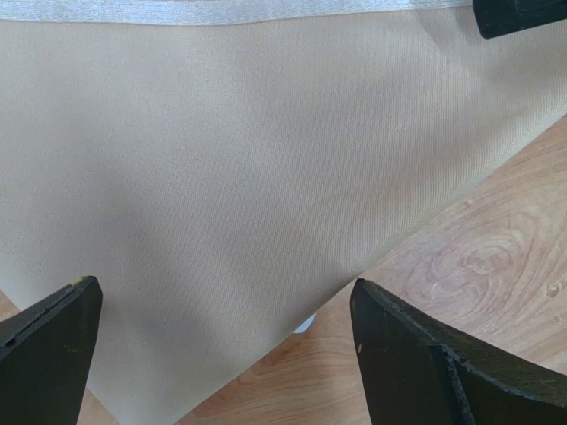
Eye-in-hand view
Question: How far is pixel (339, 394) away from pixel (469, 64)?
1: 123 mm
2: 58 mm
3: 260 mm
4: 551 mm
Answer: 1

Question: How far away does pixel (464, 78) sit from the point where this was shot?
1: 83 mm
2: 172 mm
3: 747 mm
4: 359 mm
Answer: 2

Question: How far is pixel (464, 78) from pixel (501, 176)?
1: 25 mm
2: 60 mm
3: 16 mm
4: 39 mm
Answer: 4

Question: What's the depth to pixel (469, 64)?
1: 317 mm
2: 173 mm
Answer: 2

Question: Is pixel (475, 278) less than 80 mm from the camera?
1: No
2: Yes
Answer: 1

